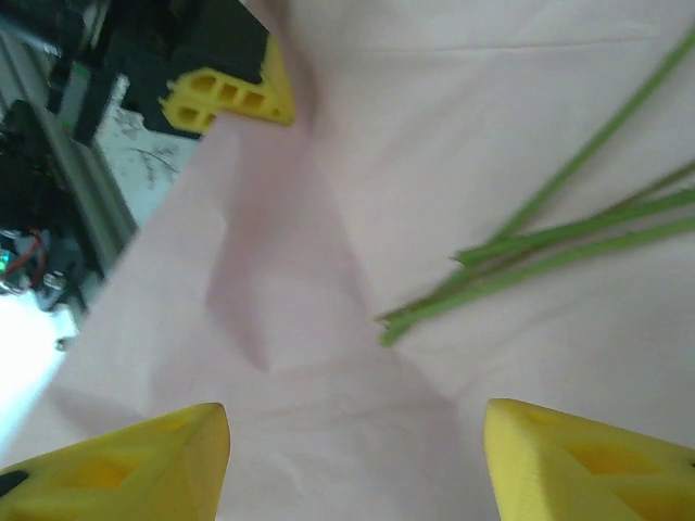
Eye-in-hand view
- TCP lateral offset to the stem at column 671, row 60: right 12.9 centimeters
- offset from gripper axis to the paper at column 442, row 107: right 4.6 centimeters and up 5.1 centimeters
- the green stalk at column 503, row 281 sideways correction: right 6.9 centimeters
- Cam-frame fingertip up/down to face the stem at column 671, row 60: up
